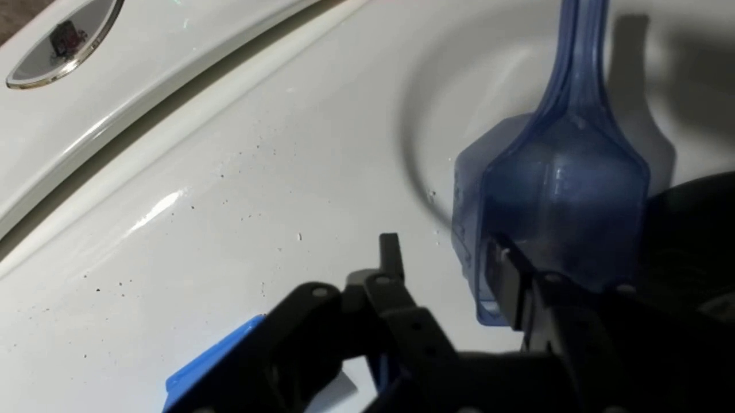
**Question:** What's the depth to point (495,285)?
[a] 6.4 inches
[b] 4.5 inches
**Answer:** a

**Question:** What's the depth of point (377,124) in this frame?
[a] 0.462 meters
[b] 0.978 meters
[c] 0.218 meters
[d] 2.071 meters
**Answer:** c

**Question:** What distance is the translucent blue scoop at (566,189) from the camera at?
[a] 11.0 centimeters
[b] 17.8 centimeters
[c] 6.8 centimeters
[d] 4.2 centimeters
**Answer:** b

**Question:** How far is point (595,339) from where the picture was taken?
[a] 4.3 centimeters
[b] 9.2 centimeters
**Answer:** b

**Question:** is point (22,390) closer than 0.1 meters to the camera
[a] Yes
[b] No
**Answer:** b

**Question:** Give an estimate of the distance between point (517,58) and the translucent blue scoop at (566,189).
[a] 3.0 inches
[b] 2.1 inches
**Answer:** a

